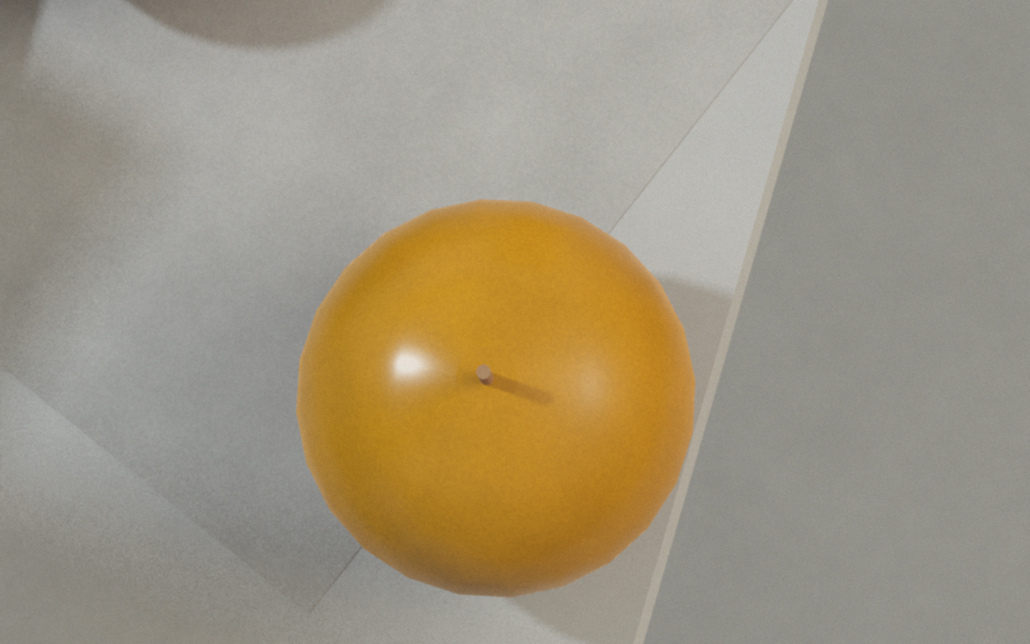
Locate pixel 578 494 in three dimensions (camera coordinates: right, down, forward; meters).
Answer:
(0.011, 0.031, 0.399)

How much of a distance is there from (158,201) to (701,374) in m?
0.121

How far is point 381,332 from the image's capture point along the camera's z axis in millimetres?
401

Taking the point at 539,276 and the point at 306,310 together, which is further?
the point at 306,310

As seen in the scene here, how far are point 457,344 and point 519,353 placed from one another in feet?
0.037

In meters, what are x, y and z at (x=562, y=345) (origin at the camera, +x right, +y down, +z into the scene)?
(0.008, 0.004, 0.396)

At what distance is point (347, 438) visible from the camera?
40.3cm

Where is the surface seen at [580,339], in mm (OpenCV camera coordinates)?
(12, 3, 398)

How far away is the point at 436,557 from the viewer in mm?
406

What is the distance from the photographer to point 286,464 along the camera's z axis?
46.5cm

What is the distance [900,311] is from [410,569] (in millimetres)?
1016

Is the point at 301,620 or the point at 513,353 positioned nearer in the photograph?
the point at 513,353

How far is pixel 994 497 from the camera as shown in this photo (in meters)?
1.376

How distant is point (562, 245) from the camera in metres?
0.408

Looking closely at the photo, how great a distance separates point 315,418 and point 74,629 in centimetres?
8.8

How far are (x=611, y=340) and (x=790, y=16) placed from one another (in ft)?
0.356

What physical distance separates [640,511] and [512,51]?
11.5cm

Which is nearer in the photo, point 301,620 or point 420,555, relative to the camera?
point 420,555

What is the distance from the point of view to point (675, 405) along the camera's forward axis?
0.411 metres

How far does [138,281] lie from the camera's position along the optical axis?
0.471 meters

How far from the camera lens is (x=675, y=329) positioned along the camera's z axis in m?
0.416
